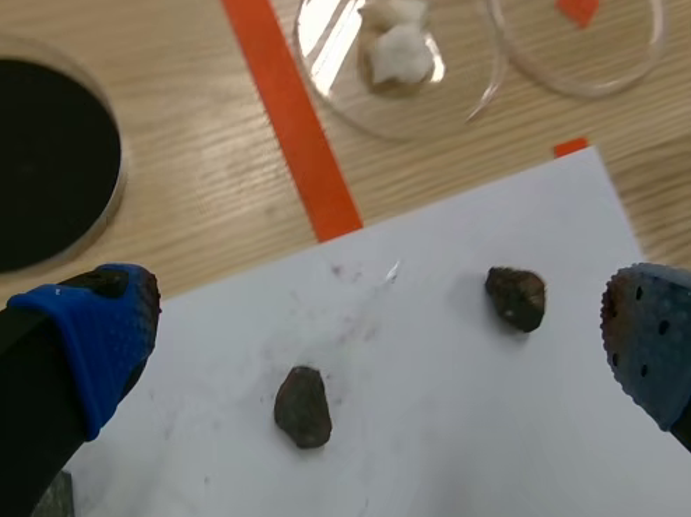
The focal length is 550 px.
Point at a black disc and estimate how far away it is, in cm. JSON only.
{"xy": [2, 157], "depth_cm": 20.0}
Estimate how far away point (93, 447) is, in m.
0.19
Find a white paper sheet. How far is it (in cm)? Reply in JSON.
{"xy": [490, 479], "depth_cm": 21.6}
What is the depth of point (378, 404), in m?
0.21
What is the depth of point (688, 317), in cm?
8.6
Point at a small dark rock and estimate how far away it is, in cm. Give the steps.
Location: (300, 403)
Edge pixels: (302, 366), (302, 447)
Size in the image = 447 − 366 = 81 px
Real size ≈ 2.9 cm
Distance = focal length × real size / size in the image = 550 × 2.9 / 81 = 19.7 cm
